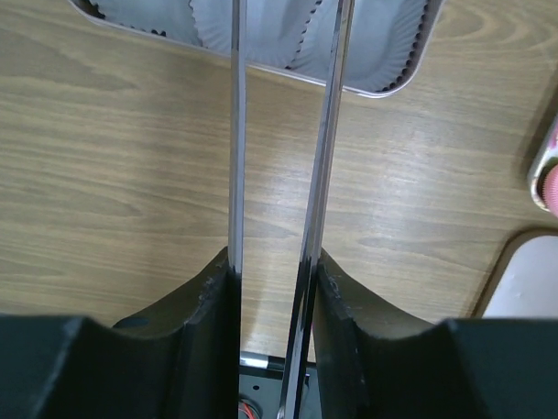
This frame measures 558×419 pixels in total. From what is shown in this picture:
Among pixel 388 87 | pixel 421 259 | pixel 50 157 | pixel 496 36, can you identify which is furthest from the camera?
pixel 421 259

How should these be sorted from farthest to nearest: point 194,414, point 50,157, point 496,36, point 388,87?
point 50,157 → point 496,36 → point 388,87 → point 194,414

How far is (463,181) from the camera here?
26.8 centimetres

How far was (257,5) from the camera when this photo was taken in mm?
218

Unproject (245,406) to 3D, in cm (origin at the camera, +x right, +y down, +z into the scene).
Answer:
(-3.4, 19.6, 35.3)

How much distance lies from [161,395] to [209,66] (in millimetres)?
218

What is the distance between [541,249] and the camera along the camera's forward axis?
28.7 centimetres

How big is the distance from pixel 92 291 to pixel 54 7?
0.215 metres

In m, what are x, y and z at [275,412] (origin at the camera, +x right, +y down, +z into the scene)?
(-0.004, 0.203, 0.356)

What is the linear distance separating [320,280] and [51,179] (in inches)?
9.62

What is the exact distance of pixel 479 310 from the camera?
0.311 m

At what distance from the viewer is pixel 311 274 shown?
0.117 meters

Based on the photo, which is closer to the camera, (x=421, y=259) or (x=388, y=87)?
(x=388, y=87)

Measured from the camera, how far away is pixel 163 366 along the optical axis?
0.177 feet

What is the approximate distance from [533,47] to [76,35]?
0.296m

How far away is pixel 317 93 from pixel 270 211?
93 millimetres

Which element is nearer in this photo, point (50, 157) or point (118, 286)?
point (50, 157)

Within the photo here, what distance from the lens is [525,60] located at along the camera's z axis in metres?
0.235

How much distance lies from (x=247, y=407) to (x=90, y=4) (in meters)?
0.354

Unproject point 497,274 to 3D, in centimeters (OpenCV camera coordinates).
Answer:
(18.2, 5.4, 29.6)

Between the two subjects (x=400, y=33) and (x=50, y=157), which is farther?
(x=50, y=157)

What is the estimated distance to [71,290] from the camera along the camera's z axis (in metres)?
0.305

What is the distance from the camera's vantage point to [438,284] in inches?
11.98
